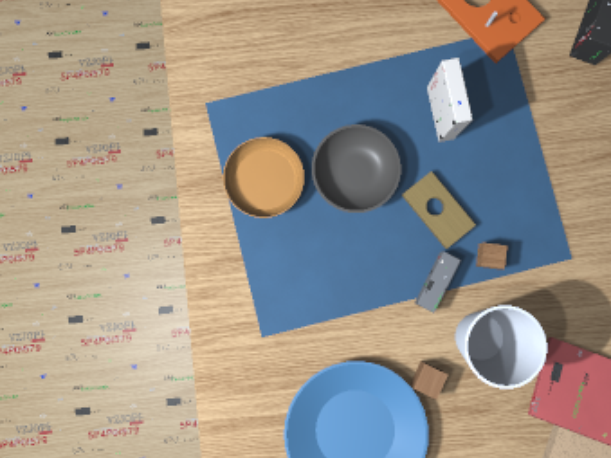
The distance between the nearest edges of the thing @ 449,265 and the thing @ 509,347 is 3 cm.
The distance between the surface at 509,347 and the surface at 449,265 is 11 cm.
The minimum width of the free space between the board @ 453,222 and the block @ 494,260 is 2 cm.
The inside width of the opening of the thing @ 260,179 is 9 cm.
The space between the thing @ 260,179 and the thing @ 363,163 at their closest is 1 cm.
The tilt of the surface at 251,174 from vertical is 90°.
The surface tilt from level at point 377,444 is 0°.
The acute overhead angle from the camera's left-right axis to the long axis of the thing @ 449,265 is 62°.
